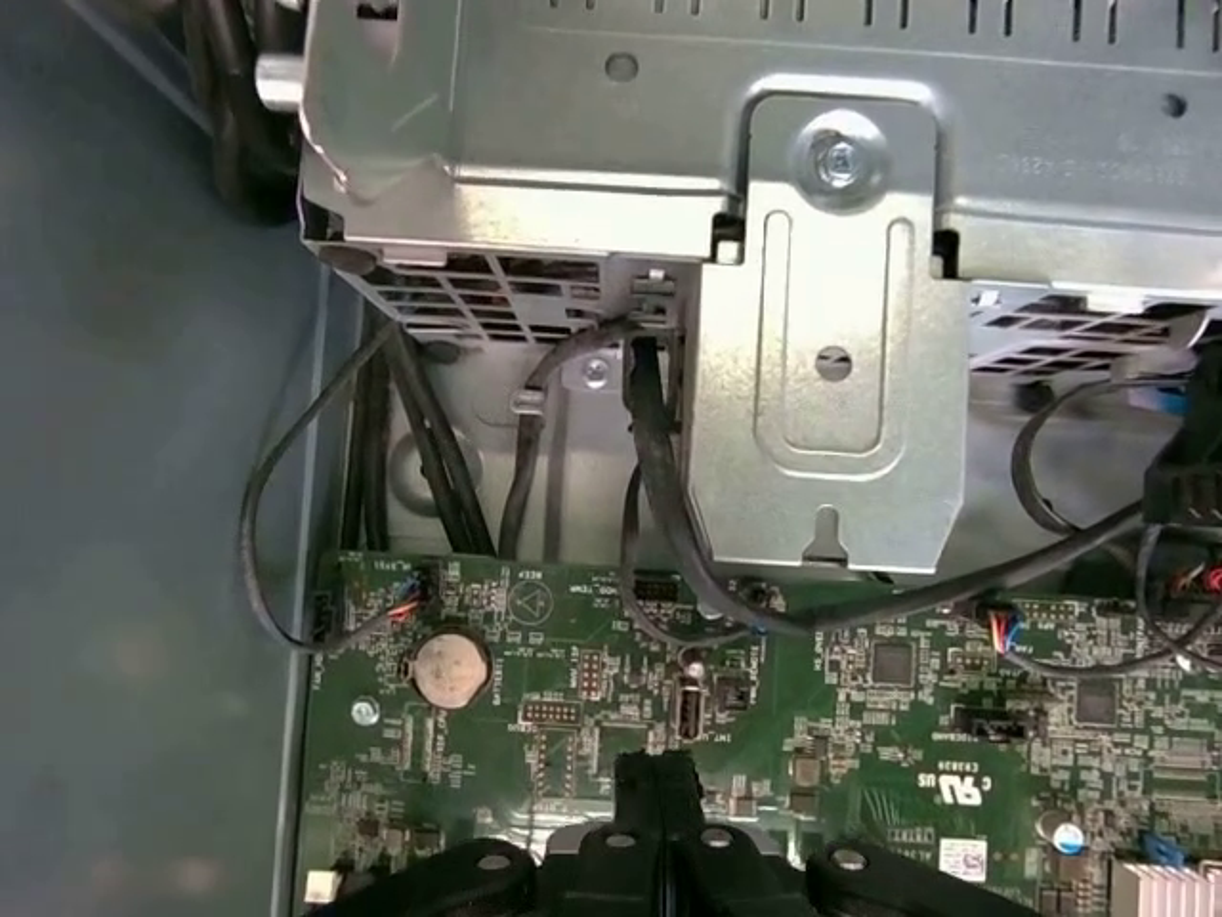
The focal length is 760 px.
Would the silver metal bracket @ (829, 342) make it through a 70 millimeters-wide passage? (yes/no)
yes
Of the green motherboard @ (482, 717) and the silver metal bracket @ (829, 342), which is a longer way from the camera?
the green motherboard
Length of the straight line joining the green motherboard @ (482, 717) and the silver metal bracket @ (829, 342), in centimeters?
about 14.1 centimeters
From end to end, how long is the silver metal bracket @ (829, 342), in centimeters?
about 7.3 centimeters
